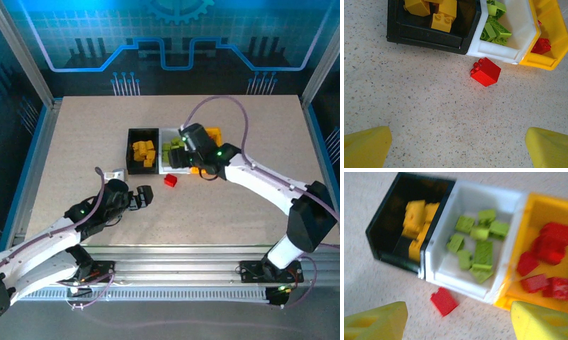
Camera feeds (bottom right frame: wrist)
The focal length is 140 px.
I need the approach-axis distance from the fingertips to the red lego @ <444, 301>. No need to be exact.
About 0.11 m, forward only.
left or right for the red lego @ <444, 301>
Left.
